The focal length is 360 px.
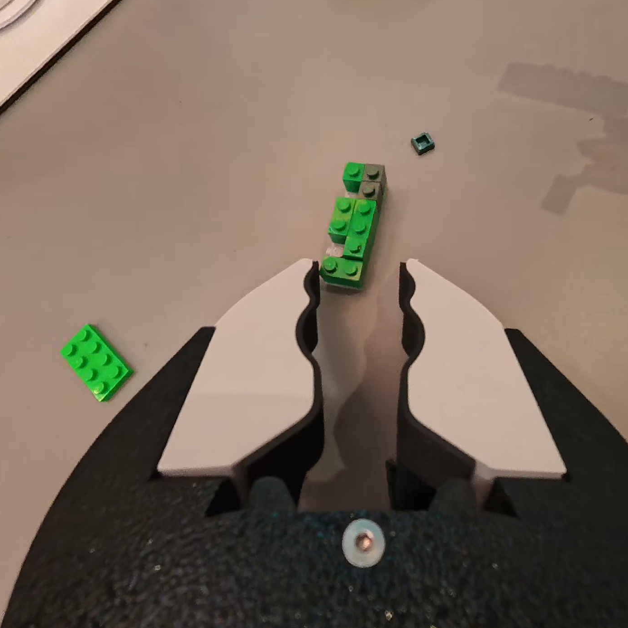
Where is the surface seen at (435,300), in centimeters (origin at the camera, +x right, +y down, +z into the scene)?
(3.6, -0.4, 10.1)

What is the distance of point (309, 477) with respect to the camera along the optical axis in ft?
0.45

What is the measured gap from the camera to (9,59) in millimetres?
233

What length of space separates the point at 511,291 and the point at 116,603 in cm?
13.4

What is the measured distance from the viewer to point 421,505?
0.12m

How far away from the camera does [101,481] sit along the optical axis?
0.07 meters

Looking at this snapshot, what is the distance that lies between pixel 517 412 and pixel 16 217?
0.798 ft

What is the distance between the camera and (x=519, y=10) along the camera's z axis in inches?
6.09

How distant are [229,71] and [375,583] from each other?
8.85 inches

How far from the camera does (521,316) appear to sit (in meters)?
0.13

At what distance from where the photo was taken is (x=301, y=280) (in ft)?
0.37

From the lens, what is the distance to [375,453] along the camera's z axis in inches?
5.18

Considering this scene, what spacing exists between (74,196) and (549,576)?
234 millimetres

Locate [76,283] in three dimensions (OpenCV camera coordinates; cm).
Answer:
(-10.7, -1.6, 18.5)

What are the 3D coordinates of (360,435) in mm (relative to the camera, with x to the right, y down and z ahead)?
(19, 44, 134)

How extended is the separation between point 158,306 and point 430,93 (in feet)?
0.52

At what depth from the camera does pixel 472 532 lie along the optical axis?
50 mm
